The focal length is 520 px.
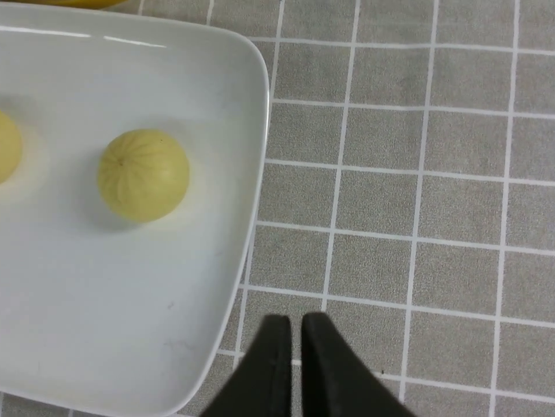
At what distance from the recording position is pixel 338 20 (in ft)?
1.136

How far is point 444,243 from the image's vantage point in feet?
1.016

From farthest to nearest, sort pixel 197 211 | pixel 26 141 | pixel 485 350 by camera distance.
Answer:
pixel 26 141, pixel 197 211, pixel 485 350

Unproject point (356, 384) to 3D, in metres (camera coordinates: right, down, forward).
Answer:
(0.013, 0.028, 0.084)

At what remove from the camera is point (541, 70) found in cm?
32.2

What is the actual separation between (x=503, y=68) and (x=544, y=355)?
170 millimetres

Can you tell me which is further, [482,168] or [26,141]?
[26,141]

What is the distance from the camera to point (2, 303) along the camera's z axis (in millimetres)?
331

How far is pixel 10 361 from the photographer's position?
12.73 inches

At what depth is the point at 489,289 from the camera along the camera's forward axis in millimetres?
302

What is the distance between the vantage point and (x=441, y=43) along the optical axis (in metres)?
0.333

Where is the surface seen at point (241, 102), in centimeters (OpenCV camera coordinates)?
(-2.3, -6.6, 32.9)

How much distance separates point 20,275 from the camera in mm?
333

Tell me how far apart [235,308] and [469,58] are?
0.211 m

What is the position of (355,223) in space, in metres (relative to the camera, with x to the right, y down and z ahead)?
(0.047, 0.009, 0.319)

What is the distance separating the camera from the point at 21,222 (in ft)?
1.117

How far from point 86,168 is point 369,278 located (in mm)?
194

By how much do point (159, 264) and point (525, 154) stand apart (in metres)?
0.229

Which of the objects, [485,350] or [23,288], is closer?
[485,350]

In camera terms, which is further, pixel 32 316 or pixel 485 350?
pixel 32 316

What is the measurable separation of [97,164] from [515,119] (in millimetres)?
262

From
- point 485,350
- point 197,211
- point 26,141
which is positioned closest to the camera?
point 485,350
